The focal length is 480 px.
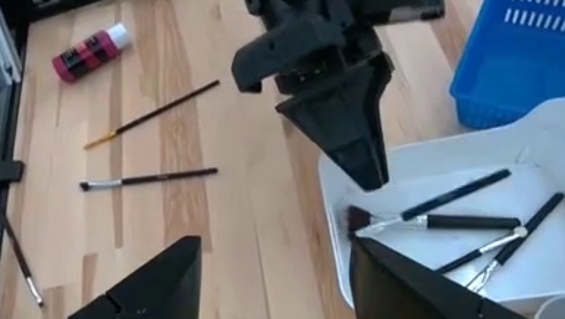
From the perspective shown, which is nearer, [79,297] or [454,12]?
[79,297]

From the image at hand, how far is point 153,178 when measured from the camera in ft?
1.592

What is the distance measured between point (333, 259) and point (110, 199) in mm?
239

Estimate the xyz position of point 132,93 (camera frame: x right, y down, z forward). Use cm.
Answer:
(-17.9, -7.9, 55.4)

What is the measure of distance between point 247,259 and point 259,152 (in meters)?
0.113

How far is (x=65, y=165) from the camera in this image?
51.7 cm

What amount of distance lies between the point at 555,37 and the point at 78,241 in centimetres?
51.0

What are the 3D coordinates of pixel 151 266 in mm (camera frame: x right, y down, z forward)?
(-24, 19, 84)

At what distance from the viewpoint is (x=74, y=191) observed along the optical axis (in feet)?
1.632

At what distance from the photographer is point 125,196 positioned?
0.484 meters

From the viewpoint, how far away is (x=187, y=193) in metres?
0.473

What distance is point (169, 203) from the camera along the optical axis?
1.545 ft

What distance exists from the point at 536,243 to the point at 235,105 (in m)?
0.307

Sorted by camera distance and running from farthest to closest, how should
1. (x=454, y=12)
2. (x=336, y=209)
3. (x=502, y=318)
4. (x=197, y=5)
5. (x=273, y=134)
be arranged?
(x=197, y=5), (x=454, y=12), (x=273, y=134), (x=336, y=209), (x=502, y=318)

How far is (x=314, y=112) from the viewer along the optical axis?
0.300m

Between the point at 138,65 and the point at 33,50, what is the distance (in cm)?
17.7

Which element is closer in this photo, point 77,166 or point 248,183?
point 248,183

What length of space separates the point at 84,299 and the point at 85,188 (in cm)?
12.2

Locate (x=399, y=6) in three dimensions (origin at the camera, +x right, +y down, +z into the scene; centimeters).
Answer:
(6.7, -8.9, 28.9)

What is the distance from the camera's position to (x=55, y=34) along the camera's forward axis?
635 mm

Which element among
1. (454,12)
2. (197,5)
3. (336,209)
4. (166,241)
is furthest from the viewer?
(197,5)

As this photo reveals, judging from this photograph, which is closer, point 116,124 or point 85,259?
point 85,259

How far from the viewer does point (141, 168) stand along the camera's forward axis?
49.7 centimetres
